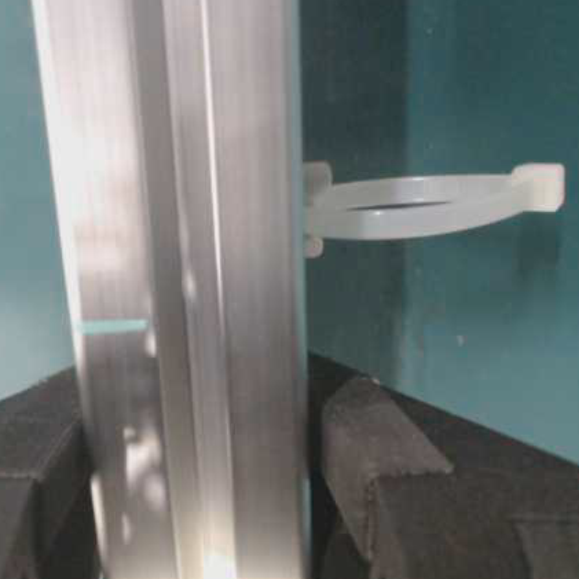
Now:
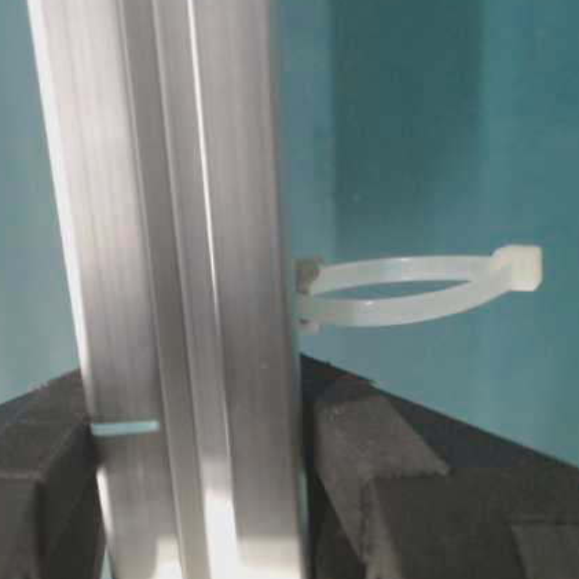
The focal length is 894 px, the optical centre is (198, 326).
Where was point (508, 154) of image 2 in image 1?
out of view
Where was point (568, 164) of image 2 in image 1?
out of view
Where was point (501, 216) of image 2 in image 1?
out of view
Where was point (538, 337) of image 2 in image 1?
out of view
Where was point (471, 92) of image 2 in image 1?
out of view
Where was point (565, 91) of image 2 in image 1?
out of view
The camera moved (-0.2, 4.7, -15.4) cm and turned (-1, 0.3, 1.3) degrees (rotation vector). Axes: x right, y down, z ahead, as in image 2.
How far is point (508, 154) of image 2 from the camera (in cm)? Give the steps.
Same point in image 1: out of view, so can't triangulate
Depth by eye ≈ 33.7 cm
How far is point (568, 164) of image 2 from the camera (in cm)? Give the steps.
Same point in image 1: out of view, so can't triangulate
Depth by eye ≈ 33.7 cm
